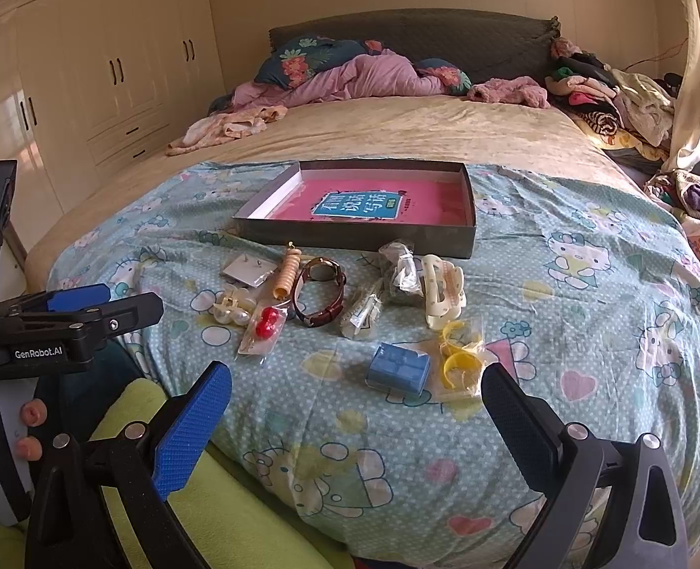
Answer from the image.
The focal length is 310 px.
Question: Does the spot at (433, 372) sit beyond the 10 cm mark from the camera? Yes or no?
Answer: Yes

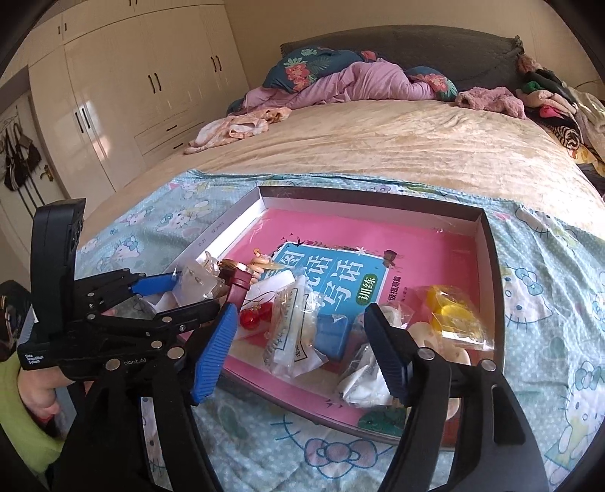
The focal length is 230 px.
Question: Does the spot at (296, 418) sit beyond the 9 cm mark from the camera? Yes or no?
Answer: Yes

